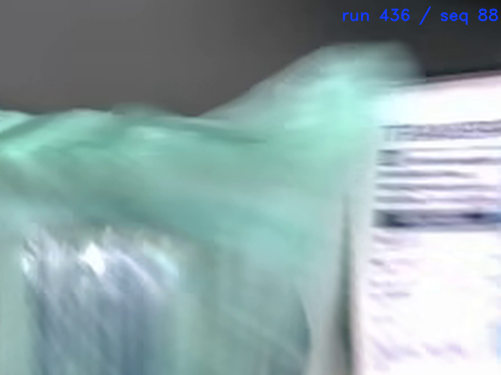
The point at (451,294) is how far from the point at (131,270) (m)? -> roughly 0.061 m
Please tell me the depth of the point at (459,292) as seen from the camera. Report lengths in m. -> Its depth is about 0.141 m.
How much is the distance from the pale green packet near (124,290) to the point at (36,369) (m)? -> Estimated: 0.023 m.
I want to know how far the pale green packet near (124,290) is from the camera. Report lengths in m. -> Its depth is about 0.127 m.
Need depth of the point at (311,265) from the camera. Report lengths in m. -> The point at (311,265) sits about 0.131 m away.
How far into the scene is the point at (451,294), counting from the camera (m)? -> I'd say 0.141 m.
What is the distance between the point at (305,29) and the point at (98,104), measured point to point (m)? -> roughly 0.039 m
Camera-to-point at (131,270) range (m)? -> That's 0.127 m.
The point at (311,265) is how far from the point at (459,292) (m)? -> The distance is about 0.030 m.
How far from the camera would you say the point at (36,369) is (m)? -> Maybe 0.128 m.
